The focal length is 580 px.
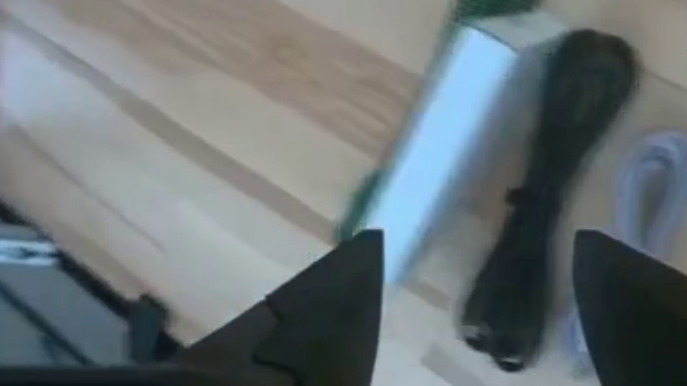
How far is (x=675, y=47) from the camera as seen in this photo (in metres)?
0.19

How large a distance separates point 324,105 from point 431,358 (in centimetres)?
13.6

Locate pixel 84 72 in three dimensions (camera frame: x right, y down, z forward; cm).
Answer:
(-15.6, -7.5, 37.1)

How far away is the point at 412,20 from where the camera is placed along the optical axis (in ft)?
0.80

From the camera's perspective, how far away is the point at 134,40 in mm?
340

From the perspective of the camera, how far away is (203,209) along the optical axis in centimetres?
34.9

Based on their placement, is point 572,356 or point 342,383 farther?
point 572,356

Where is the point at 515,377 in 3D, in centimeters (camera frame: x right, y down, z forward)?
(8.1, 8.7, 26.9)

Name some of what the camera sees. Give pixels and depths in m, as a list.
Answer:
- white box [449, 139]: 0.160 m

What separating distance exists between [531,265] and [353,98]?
111mm

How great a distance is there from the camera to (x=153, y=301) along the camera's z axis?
40.0 centimetres

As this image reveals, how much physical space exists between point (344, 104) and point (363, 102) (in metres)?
0.01

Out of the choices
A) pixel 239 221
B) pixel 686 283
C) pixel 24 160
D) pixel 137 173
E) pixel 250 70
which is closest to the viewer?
pixel 686 283

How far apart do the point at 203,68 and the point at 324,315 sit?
0.27 m

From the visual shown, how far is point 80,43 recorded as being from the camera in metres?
0.37

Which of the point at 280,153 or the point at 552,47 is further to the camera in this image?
the point at 280,153

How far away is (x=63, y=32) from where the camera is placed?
0.37m

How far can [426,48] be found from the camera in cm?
24.3
